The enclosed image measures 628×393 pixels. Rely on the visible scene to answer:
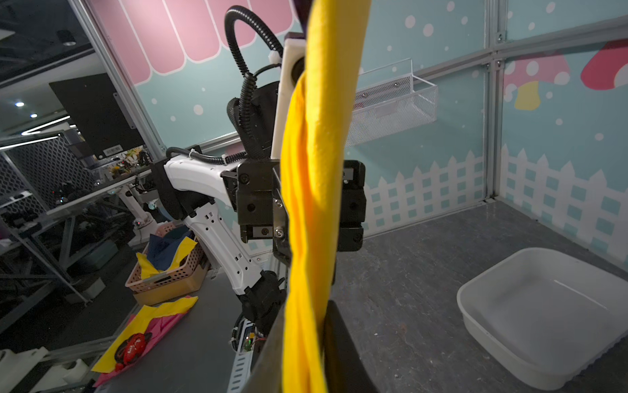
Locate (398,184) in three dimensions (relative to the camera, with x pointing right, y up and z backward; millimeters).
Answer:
(293, 42, -796)

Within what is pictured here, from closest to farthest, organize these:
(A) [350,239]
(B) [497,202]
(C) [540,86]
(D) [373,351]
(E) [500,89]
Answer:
(A) [350,239], (D) [373,351], (C) [540,86], (E) [500,89], (B) [497,202]

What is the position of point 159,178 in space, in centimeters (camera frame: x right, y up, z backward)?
(-28.0, 3.2, -40.3)

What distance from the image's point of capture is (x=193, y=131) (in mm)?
685

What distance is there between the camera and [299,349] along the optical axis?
0.068 meters

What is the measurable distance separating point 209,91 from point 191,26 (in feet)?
0.505

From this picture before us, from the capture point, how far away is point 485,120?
72.1cm

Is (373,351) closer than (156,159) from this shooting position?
Yes

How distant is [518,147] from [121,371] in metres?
1.227

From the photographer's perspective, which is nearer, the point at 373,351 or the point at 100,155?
the point at 373,351

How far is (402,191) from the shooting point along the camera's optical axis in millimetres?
807

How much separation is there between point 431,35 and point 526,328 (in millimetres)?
677

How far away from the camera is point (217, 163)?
34.5cm

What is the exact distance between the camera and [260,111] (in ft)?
0.732

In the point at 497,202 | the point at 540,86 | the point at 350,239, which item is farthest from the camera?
the point at 497,202

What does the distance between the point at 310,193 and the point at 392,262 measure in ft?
2.090

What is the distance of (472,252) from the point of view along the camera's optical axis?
602 millimetres

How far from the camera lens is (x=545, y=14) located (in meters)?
0.507

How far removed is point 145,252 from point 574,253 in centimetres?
124.6

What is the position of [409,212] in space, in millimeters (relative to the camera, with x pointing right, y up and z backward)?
(350, -52, -840)

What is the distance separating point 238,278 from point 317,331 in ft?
1.483

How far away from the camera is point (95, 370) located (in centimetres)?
58.0
